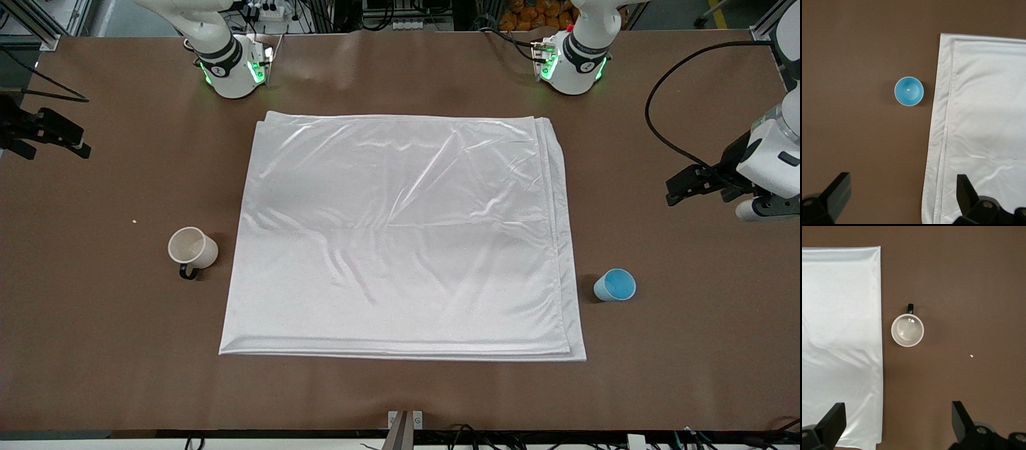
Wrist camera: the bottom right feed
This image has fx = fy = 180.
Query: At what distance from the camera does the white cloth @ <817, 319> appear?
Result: About 607mm
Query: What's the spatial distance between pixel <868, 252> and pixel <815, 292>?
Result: About 224mm
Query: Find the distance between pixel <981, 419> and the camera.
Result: About 638mm
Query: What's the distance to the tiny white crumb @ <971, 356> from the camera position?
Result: About 612mm
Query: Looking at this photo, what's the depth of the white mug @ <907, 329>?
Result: About 607mm
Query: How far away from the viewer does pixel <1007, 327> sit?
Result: About 599mm
